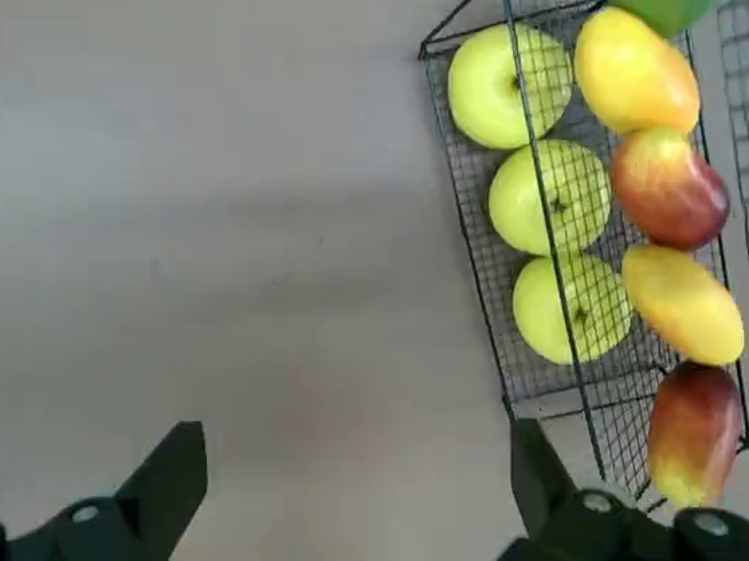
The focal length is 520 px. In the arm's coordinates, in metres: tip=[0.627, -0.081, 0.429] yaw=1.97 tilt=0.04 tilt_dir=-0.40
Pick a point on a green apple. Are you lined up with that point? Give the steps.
Green apple: pixel (486, 104)
Where the gripper would land: (396, 235)
Gap right in the picture ≈ 0.081 m
Gap up in the picture ≈ 0.128 m
Picture right, in the arm's axes = (cos(yaw), sin(yaw)) = (cos(1.97), sin(1.97)) = (-0.389, 0.921)
Picture up, in the arm's axes = (-sin(yaw), cos(yaw)) = (-0.921, -0.389)
Move = gap right · picture right + gap up · picture up = 0.081 · (-0.389, 0.921) + 0.128 · (-0.921, -0.389) = (-0.149, 0.025) m
Goal = tip + move = (0.627, -0.081) + (-0.149, 0.025) = (0.478, -0.056) m
Length of the move = √((-0.149)² + 0.025²) = 0.151 m
Lined up (within 0.02 m)? 0.151 ≥ 0.02, so no
